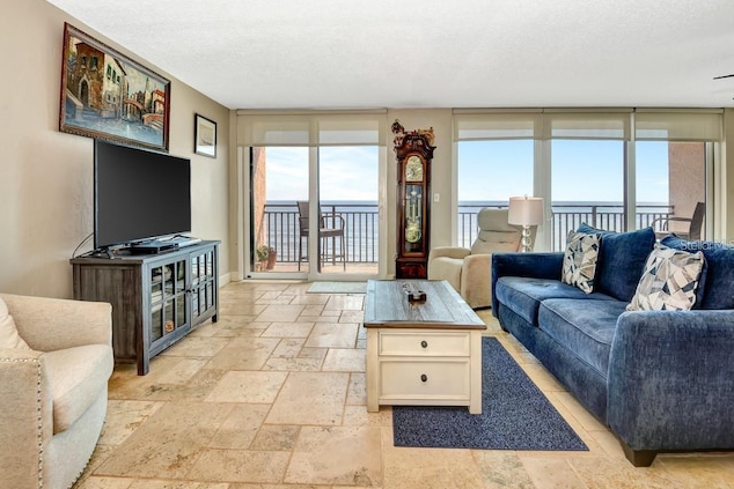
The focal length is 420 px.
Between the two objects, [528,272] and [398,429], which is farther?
[528,272]

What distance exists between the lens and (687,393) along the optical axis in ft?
5.21

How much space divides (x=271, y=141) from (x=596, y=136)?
426 centimetres

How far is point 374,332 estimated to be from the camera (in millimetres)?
2092

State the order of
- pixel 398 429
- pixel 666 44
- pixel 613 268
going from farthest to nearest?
pixel 666 44
pixel 613 268
pixel 398 429

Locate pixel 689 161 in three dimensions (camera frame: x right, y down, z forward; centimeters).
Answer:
(438, -113, 573)

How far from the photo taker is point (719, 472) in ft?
5.32

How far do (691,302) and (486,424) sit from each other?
42.2 inches

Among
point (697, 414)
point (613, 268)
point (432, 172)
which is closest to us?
point (697, 414)

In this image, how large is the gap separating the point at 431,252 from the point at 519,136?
2034mm

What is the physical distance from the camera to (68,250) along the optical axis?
2848 mm

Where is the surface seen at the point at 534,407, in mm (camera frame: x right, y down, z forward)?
(852, 831, 2146)

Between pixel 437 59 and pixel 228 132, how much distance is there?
3.16m

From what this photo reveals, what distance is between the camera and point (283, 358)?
2.87m

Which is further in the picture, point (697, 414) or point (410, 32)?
point (410, 32)

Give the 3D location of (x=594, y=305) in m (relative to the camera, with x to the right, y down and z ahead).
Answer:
(1.28, 0.35, 2.37)

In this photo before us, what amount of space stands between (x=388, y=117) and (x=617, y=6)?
3.15 meters

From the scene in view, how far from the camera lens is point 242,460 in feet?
5.64

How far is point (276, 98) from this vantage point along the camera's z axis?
5050 mm

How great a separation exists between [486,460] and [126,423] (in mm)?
1658

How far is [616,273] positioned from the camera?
275 cm

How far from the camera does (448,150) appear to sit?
220 inches

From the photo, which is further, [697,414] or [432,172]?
[432,172]
